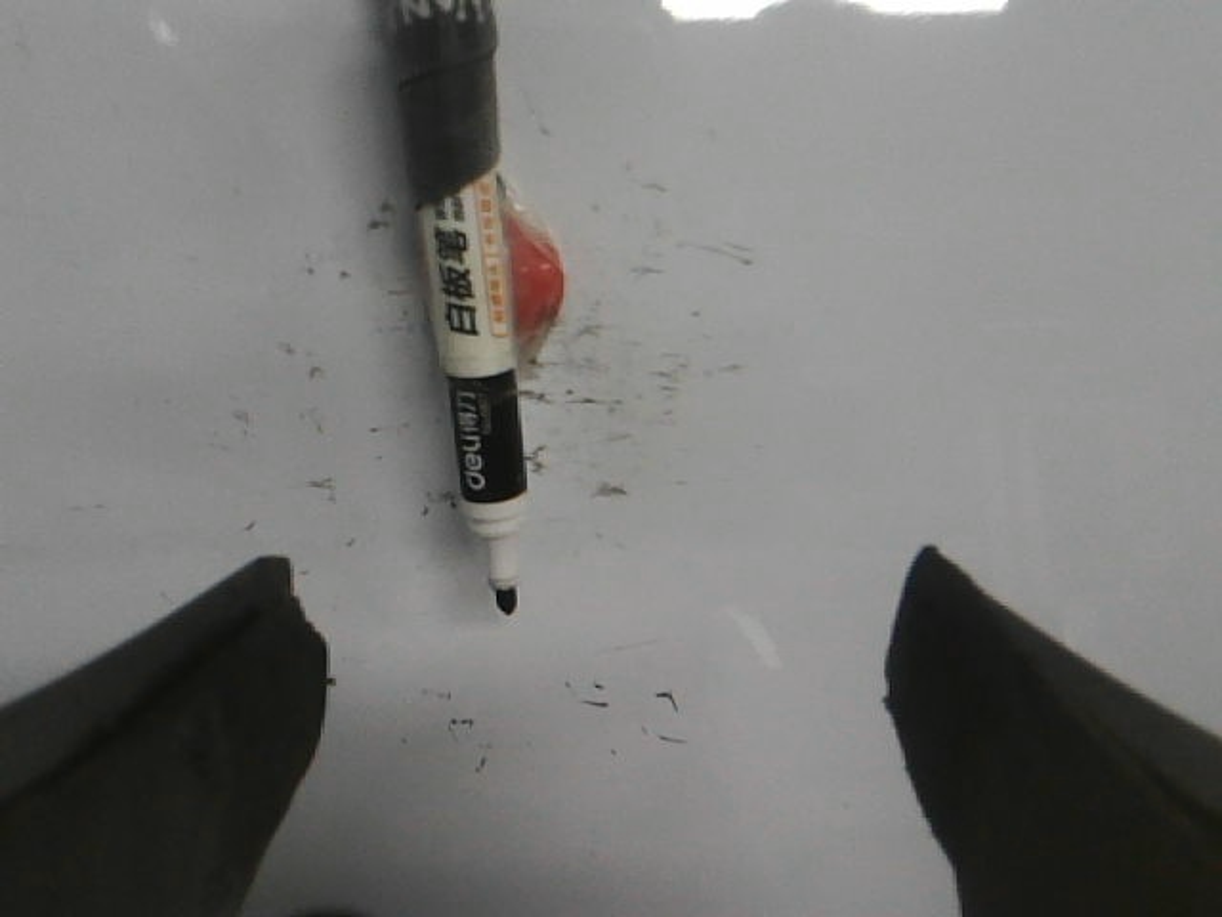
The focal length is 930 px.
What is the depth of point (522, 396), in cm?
21.8
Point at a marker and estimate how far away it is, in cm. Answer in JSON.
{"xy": [447, 37], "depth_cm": 16.5}
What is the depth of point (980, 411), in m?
0.223
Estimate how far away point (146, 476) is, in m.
0.222
